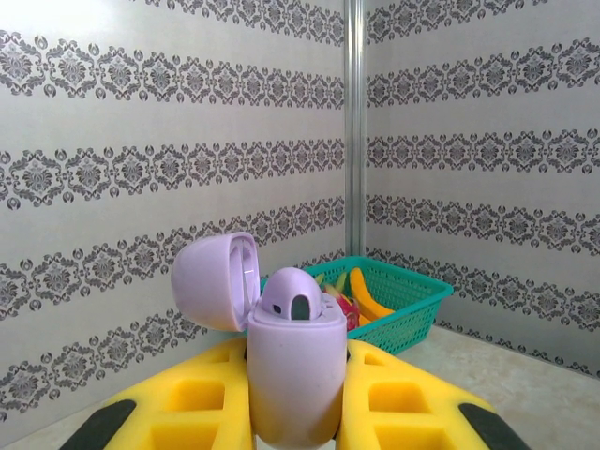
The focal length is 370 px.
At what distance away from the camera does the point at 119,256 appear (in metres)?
0.546

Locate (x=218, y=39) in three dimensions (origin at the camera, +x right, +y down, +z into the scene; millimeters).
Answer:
(-125, -314, 611)

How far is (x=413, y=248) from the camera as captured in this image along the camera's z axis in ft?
2.726

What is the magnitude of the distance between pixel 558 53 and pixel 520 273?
0.374 metres

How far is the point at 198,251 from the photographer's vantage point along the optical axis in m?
0.078

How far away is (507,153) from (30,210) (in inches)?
29.60

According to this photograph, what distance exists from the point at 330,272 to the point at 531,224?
1.271ft

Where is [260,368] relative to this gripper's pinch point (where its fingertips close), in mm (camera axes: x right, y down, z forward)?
(-7, -7, -23)

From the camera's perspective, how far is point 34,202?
1.517 ft

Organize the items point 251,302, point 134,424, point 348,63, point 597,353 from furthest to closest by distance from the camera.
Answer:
point 348,63 > point 597,353 > point 251,302 > point 134,424

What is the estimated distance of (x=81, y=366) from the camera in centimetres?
52.7

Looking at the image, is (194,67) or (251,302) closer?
(251,302)

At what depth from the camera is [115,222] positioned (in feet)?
1.760

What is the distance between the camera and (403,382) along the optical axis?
7.2 cm

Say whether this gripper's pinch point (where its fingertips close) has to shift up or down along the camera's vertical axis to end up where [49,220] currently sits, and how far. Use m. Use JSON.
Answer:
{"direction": "up", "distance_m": 0.044}

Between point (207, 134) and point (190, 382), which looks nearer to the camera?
point (190, 382)

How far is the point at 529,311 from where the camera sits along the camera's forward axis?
2.234ft

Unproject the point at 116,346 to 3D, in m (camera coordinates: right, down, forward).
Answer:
(-0.270, 0.181, 0.559)

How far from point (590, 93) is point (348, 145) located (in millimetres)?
451

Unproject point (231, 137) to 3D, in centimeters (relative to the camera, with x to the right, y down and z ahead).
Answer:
(-11.1, -16.1, 65.5)

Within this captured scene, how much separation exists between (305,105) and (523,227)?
0.480 metres

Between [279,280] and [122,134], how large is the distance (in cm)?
53.3

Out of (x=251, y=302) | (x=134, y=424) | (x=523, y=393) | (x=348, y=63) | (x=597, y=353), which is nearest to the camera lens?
(x=134, y=424)

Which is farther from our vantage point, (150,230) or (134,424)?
(150,230)

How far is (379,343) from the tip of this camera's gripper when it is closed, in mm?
527

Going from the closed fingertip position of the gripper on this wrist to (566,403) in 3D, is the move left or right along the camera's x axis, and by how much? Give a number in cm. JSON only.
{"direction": "right", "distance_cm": 37.9}

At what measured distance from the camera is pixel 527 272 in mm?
671
